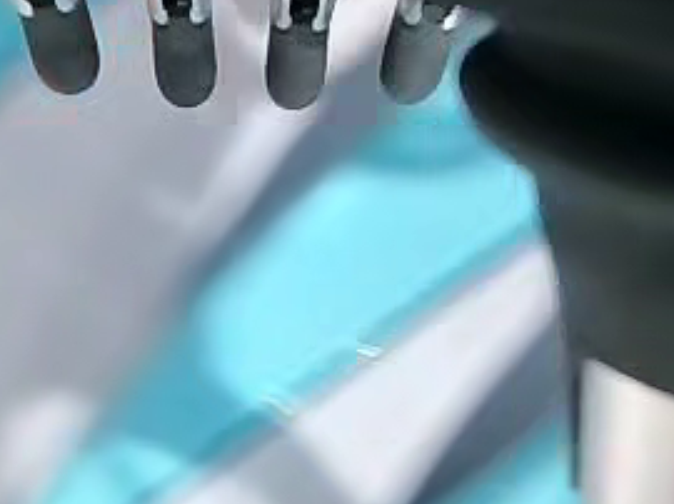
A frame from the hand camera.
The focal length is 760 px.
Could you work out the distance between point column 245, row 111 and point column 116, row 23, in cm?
about 3.6 centimetres
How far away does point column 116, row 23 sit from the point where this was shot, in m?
about 0.161 metres
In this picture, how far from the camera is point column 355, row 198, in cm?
about 14.7 centimetres
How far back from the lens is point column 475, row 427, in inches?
about 5.4 inches
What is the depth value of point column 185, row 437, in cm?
about 14.9 centimetres
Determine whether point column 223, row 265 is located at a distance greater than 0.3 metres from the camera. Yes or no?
no
